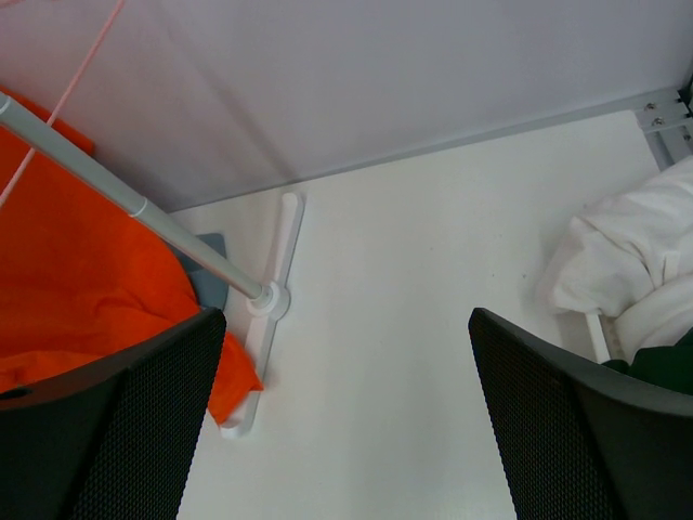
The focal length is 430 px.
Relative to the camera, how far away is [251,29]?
1.675 feet

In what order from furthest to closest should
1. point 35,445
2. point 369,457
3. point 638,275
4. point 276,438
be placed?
point 276,438 > point 369,457 > point 638,275 > point 35,445

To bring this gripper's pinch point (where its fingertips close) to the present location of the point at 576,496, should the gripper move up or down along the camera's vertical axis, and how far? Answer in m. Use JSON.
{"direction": "down", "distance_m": 0.028}

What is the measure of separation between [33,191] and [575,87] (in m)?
0.730

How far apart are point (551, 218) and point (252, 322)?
1.373ft

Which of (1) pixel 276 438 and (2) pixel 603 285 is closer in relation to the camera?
(2) pixel 603 285

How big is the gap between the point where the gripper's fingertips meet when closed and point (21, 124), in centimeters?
32.0

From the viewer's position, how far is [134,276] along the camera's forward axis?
623mm

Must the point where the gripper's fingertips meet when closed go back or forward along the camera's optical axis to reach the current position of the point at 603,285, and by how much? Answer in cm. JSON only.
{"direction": "forward", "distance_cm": 22.6}

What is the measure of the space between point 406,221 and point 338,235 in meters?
0.105

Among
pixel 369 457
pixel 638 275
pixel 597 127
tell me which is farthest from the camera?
pixel 597 127

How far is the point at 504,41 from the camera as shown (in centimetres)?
51.9

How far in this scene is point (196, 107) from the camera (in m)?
0.612

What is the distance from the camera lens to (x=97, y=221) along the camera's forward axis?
599mm

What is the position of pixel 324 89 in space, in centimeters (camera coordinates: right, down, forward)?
(-3.7, -24.0, 58.3)

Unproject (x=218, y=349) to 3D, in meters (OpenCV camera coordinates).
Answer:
(-0.046, 0.030, 0.145)

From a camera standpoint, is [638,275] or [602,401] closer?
[602,401]

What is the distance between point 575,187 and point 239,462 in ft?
1.789

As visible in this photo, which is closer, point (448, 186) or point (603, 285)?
point (603, 285)

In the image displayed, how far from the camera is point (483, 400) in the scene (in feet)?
1.494

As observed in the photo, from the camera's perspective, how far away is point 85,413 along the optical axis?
7.3 centimetres

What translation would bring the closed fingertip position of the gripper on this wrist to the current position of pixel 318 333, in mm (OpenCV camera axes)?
(-42, 77, 418)

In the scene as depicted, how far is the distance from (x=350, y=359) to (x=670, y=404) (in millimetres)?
482

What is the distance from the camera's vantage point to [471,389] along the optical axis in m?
0.464

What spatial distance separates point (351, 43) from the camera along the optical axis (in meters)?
0.525

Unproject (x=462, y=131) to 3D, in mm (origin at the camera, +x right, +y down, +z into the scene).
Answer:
(170, -200, 644)

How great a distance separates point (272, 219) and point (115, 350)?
0.302 meters
